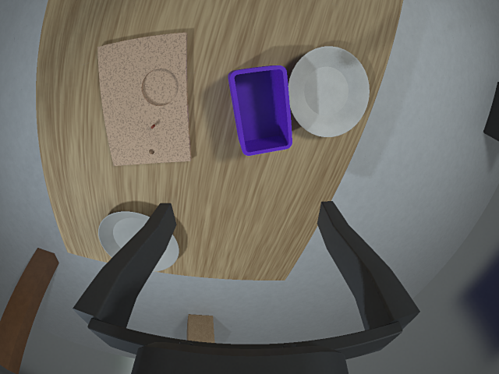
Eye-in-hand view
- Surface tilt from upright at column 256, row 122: 90 deg
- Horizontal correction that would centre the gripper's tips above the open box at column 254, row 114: 6.1 cm
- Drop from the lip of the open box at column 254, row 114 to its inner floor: 4.6 cm
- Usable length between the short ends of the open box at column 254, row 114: 10.4 cm
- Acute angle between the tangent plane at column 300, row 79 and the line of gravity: 60 deg
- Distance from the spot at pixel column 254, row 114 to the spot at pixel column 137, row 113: 17.3 cm
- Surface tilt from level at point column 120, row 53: 0 deg
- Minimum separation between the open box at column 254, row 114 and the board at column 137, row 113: 5.7 cm
